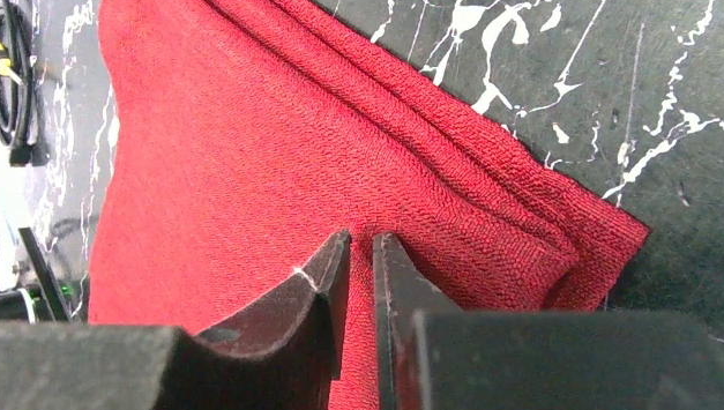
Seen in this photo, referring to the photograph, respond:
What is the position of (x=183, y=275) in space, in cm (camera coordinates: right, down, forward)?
(-8.7, 3.4, 25.1)

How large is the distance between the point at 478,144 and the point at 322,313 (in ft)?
0.20

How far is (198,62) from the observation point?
0.21 meters

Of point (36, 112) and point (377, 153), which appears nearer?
point (377, 153)

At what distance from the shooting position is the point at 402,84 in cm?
14.3

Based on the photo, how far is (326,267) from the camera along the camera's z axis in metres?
0.11

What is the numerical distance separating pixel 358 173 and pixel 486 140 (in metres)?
0.04

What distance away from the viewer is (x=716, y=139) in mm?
92

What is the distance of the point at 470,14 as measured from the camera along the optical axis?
127mm

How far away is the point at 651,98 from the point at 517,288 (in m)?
0.05

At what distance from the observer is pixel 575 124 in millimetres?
111

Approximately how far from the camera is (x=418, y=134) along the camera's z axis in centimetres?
13.8

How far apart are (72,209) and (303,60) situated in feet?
0.99

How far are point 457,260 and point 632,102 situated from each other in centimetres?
5.6

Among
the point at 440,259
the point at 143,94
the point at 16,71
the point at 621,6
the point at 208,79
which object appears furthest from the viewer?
the point at 16,71

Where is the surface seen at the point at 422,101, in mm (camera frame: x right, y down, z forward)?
(17, -29, 138)

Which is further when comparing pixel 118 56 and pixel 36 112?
pixel 36 112

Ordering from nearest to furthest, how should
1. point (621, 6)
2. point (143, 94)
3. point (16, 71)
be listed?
1. point (621, 6)
2. point (143, 94)
3. point (16, 71)

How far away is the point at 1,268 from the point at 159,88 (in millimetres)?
473

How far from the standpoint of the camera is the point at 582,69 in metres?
0.11

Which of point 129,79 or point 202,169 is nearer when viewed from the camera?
point 202,169

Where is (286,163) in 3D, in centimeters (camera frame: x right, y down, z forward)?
(-2.6, -1.5, 17.9)

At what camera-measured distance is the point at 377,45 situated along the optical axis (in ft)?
0.49
